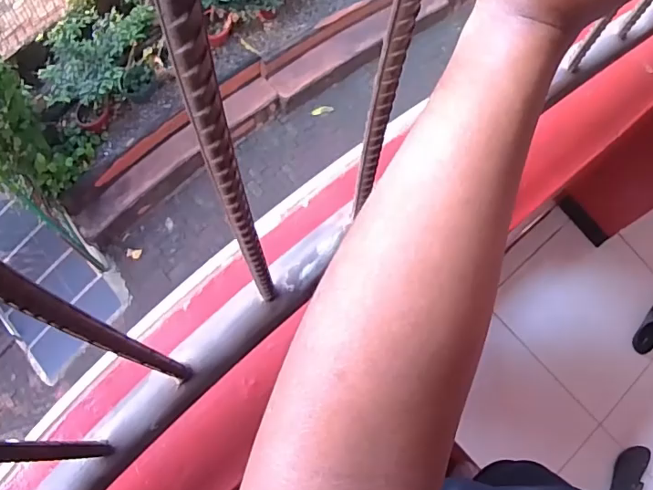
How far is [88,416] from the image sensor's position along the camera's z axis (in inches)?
20.90

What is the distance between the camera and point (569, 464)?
1.59m

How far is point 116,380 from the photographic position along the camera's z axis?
543 millimetres

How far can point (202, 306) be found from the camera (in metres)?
0.55

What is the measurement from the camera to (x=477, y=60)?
0.838 feet

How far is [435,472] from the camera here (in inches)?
8.98

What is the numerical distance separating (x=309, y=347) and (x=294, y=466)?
0.159 ft

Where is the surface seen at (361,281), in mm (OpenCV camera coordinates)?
(14, 15, 229)

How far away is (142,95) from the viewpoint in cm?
564.1

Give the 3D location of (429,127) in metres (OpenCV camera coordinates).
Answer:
(0.046, -0.054, 0.252)

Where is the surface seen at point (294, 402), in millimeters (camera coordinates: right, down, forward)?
(-15, 62, 223)

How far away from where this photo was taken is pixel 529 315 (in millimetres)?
1841

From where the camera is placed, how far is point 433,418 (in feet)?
0.74
